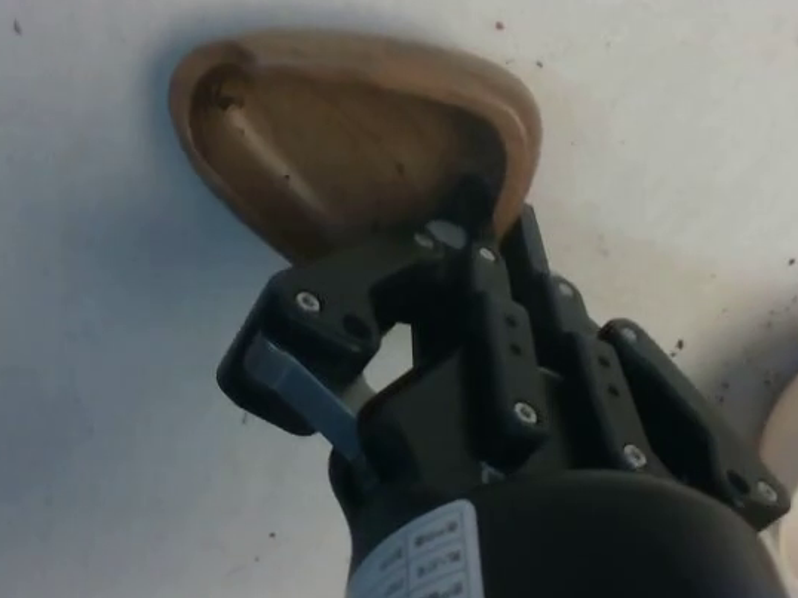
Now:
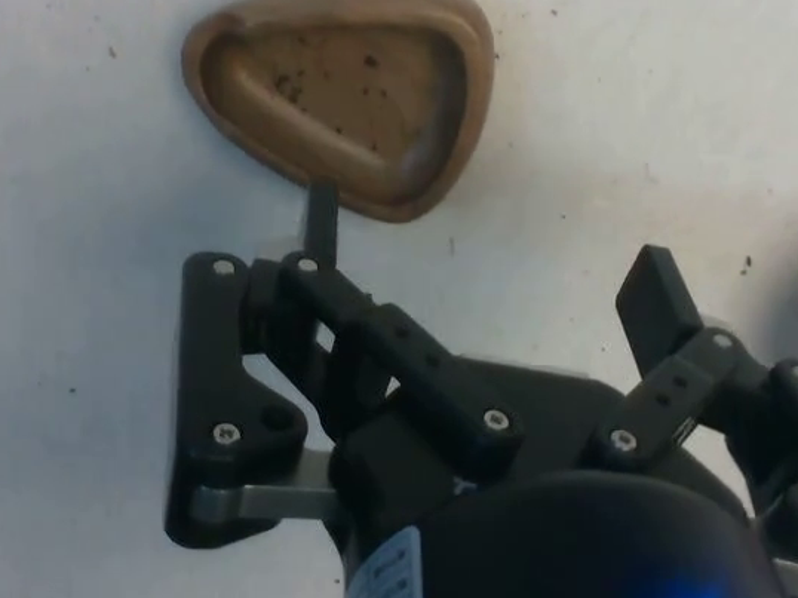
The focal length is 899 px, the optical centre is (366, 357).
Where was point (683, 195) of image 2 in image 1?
[631, 270]
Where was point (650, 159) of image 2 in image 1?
[606, 230]
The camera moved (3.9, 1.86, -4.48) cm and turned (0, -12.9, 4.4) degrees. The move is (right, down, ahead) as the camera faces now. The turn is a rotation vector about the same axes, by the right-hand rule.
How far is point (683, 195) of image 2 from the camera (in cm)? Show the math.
In image 1: (631, 270)
Lens distortion: small
With the camera's turn undone = (631, 270) rotated by (0, 12.9, -4.4) degrees = (862, 231)
Parallax in x = 862 - 683 = 179 px
Pixels from centre = 862 - 366 = 496 px
Depth = (focal length * move right - pixels from centre * move ahead) / parallax = (899 * 3.9 - 496 * (-4.48)) / 179 = (3506.1 - (-2222.08)) / 179 = 5728.18 / 179 = 32.0 cm
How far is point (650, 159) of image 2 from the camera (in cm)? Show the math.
In image 1: (606, 230)
Lens distortion: small
With the camera's turn undone = (606, 230) rotated by (0, 12.9, -4.4) degrees = (829, 190)
Parallax in x = 829 - 650 = 179 px
Pixels from centre = 829 - 366 = 463 px
Depth = (focal length * move right - pixels from centre * move ahead) / parallax = (899 * 3.9 - 463 * (-4.48)) / 179 = (3506.1 - (-2074.24)) / 179 = 5580.34 / 179 = 31.2 cm
